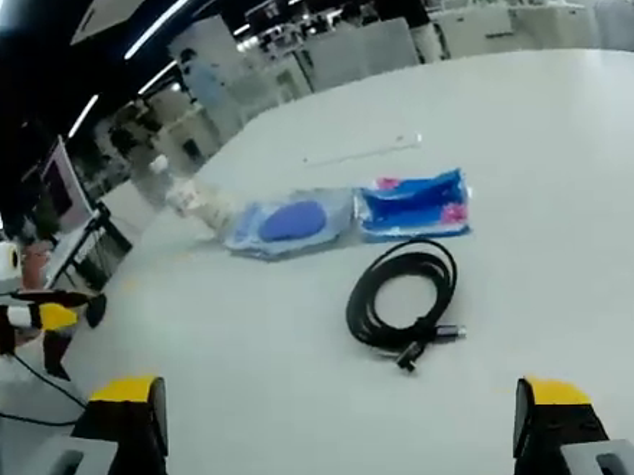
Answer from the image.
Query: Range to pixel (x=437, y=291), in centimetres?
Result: About 26 centimetres
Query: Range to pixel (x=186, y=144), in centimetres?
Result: About 449 centimetres
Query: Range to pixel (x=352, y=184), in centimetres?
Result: About 47 centimetres
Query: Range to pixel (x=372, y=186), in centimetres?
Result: About 44 centimetres
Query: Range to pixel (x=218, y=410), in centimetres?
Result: About 27 centimetres
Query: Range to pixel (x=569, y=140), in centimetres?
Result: About 32 centimetres
